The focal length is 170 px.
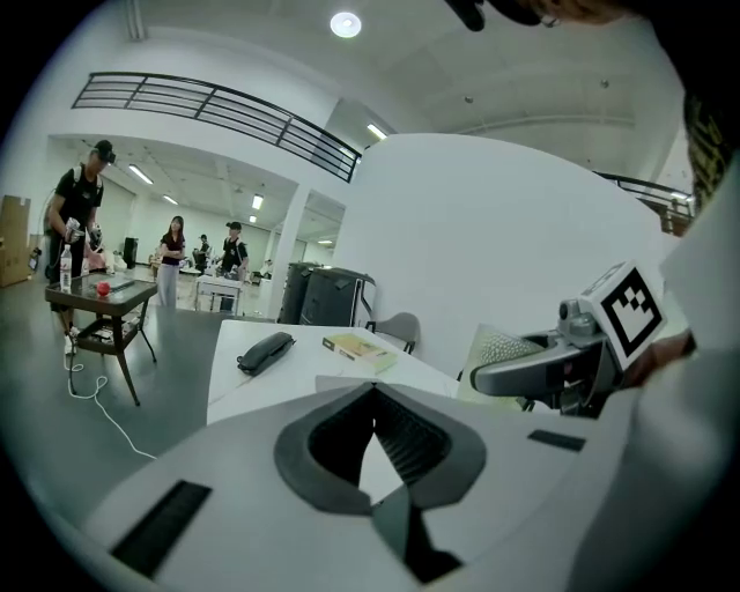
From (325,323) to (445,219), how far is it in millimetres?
1553

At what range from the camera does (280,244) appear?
2580mm

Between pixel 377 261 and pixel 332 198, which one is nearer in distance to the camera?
pixel 377 261

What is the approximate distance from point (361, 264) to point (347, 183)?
72.94 inches

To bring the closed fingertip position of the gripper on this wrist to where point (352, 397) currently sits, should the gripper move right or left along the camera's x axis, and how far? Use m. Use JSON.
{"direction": "left", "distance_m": 0.018}

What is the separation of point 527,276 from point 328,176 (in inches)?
130.88

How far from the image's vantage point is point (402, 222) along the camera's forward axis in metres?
1.99

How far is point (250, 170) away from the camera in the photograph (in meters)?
2.37

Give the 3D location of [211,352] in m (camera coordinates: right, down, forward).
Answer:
(-1.633, 0.558, 1.372)

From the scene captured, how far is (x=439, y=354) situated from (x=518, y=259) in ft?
3.33

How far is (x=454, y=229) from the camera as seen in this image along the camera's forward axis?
150.3cm

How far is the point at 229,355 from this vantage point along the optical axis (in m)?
0.37

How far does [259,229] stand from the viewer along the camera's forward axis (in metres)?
4.63

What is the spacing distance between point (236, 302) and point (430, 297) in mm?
2984

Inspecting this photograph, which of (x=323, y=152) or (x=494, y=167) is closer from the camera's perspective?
(x=494, y=167)

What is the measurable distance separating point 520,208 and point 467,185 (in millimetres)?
591

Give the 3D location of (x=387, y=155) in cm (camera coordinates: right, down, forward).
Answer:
(28.3, -236.9, 242.5)

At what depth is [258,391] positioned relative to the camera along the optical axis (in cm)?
30.1

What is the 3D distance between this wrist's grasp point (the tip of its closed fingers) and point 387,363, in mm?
500

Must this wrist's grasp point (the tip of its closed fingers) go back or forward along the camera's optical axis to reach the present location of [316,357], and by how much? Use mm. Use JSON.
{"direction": "forward", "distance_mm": 410}

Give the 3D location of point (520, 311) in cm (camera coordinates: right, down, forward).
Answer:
(108.8, 10.2, 103.7)

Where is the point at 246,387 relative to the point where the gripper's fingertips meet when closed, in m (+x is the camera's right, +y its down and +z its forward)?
(-0.267, 0.136, 0.186)

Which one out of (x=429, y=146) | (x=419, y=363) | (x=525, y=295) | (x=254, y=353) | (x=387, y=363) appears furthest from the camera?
(x=429, y=146)

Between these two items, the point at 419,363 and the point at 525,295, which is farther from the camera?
the point at 525,295

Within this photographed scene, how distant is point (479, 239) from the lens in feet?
4.35

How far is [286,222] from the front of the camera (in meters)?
2.56

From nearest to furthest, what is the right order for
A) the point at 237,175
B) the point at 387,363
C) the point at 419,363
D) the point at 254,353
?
1. the point at 254,353
2. the point at 387,363
3. the point at 419,363
4. the point at 237,175
